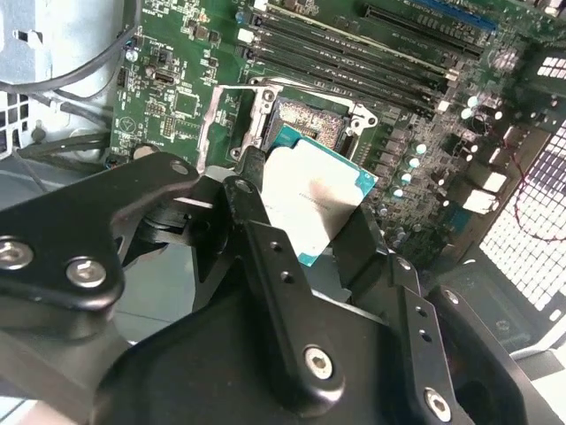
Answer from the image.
What's the depth to the surface at (x=381, y=395)? Answer: 2.8 inches
Tell me the distance from the viewpoint to the surface at (x=365, y=156). Answer: 11.3 inches
What's the depth of the surface at (x=273, y=189) in this frame? Answer: 5.5 inches
camera to the surface at (x=94, y=66) distance pls Answer: 7.9 inches
what depth is the surface at (x=108, y=30) at Answer: 9.7 inches
please estimate depth for the surface at (x=33, y=115) Answer: 10.7 inches
